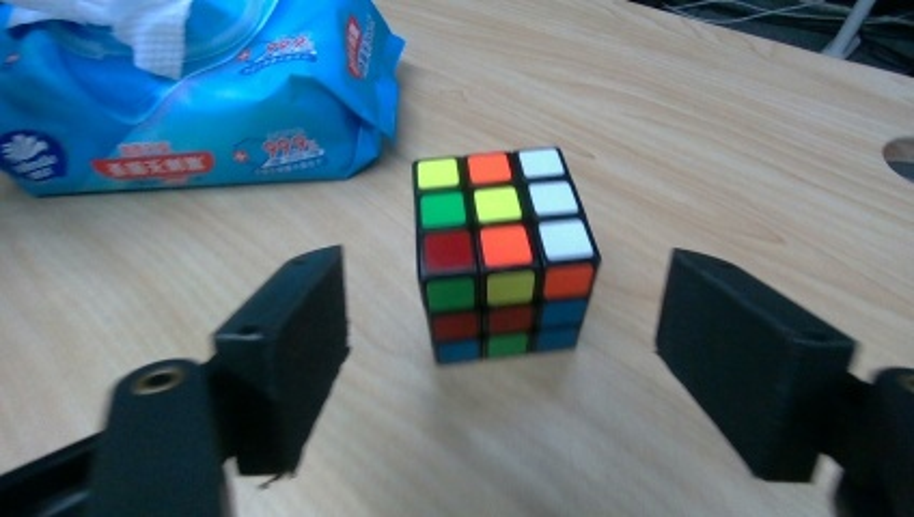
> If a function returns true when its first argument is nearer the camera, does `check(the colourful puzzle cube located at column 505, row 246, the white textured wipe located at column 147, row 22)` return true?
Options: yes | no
yes
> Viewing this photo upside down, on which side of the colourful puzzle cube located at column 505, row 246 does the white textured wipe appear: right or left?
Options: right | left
right
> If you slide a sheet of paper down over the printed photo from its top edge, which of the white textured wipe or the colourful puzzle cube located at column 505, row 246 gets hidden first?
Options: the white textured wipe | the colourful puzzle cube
the white textured wipe
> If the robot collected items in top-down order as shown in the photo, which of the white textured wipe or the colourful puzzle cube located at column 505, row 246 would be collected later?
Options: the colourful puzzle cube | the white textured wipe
the colourful puzzle cube
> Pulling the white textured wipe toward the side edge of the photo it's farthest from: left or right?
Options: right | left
right
